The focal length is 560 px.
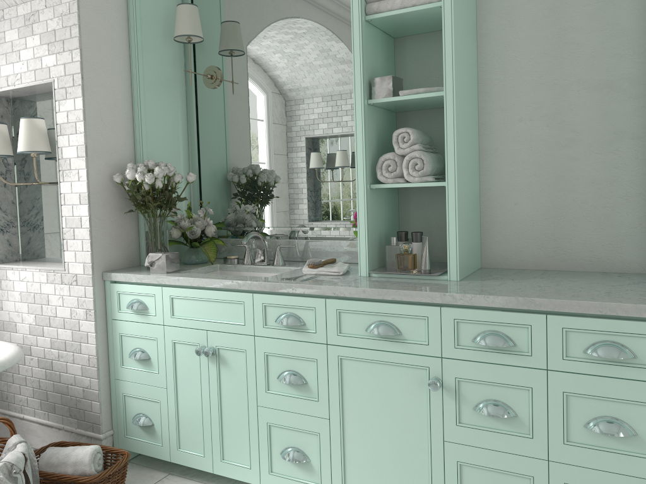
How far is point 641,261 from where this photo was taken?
257 cm

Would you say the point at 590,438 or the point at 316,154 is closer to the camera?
the point at 590,438

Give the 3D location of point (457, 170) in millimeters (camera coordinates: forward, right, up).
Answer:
(2510, 602, 216)

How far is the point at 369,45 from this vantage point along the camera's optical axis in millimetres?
2771

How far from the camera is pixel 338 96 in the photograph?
10.6 ft

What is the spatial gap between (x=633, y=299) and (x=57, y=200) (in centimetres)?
323

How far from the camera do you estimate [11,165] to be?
3.72 m

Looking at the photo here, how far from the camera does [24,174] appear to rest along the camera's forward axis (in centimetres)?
369

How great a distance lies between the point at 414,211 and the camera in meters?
3.07

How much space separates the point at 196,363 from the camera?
2947 millimetres

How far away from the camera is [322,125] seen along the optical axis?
3310 millimetres

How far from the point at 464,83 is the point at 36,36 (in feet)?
8.10

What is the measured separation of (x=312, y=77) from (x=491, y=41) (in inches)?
40.9

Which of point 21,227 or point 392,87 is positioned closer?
point 392,87

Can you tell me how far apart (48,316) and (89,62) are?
5.01ft

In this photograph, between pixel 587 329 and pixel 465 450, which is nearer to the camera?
pixel 587 329

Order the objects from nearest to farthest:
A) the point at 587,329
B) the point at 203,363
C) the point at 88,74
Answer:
the point at 587,329
the point at 203,363
the point at 88,74

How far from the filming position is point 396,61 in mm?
3070

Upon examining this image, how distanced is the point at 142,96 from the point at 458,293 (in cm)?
228

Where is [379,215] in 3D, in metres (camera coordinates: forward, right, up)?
(2.87, 0.29, 0.02)

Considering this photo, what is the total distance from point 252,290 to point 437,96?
1273mm

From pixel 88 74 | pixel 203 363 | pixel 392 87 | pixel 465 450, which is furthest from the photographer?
pixel 88 74

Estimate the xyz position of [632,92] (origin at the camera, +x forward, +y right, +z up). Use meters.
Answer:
(2.55, 1.41, 0.58)
